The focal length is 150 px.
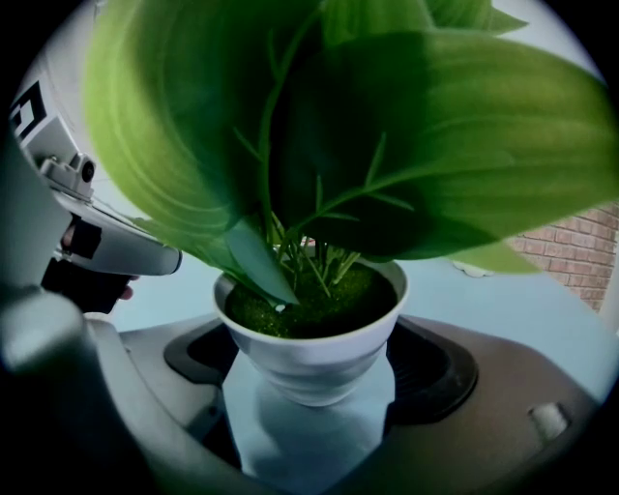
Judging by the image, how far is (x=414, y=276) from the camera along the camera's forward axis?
0.239 meters

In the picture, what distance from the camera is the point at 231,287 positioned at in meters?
0.102

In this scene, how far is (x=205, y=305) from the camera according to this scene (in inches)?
7.56

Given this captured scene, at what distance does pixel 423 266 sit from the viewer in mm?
272
